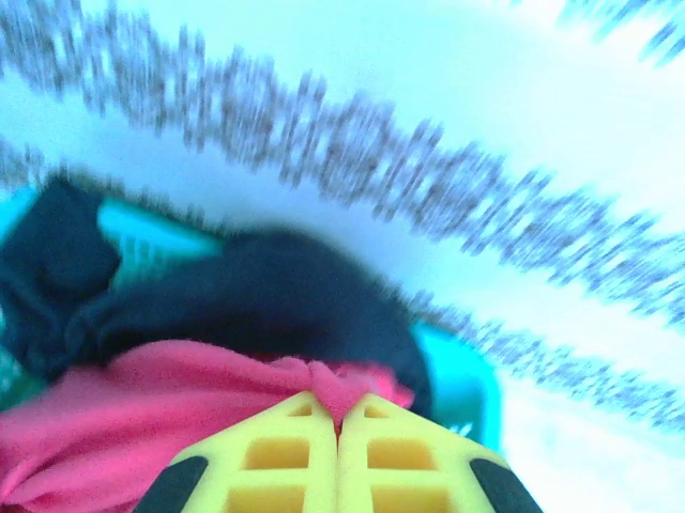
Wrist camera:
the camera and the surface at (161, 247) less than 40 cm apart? yep
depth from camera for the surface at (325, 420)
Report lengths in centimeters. About 7.7 cm from the camera.
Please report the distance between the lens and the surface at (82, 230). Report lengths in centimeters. Approximately 28.0 cm.
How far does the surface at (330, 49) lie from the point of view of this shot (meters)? That's 0.182 m.
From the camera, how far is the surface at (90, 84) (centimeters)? I'd say 23.0 cm.
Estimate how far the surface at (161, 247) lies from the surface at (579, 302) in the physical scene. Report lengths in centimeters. approx 28.5 cm
